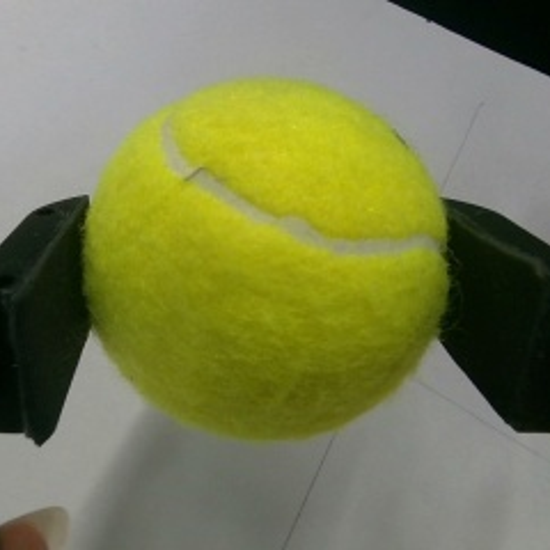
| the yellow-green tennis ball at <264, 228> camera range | 7.5 centimetres |
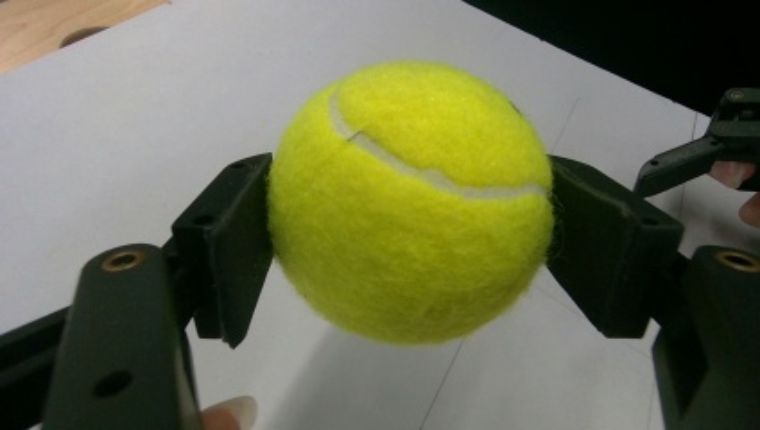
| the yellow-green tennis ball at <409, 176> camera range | 7.5 centimetres |
